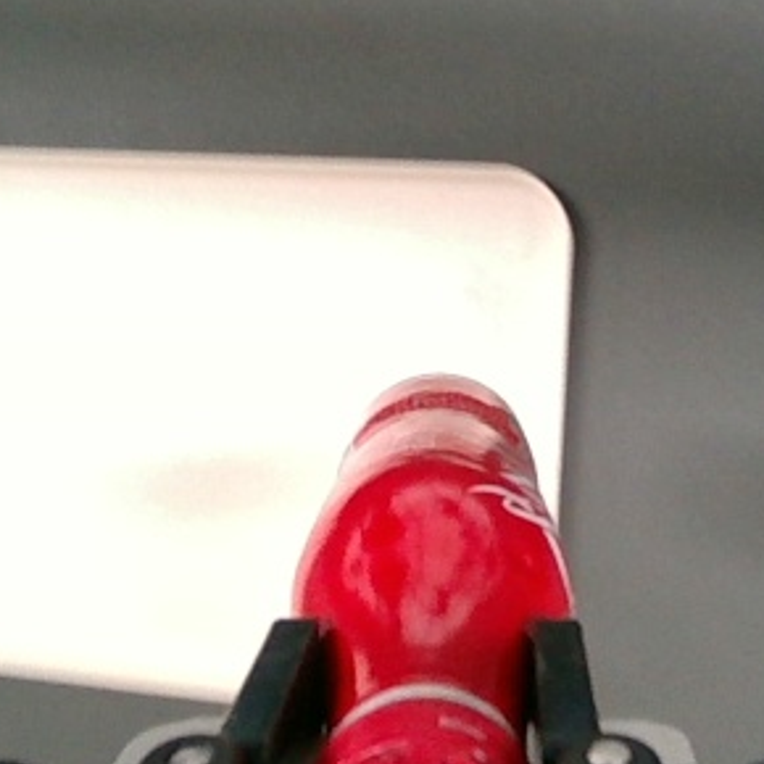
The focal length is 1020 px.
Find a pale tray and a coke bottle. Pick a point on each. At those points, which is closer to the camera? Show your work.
Pale tray: at (98, 409), depth ≈ 51.1 cm
Coke bottle: at (425, 594), depth ≈ 14.2 cm
Compare the depths: 14.2 < 51.1
Closer to the camera: coke bottle
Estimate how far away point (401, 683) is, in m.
0.129
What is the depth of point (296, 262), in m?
0.495
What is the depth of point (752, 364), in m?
0.470
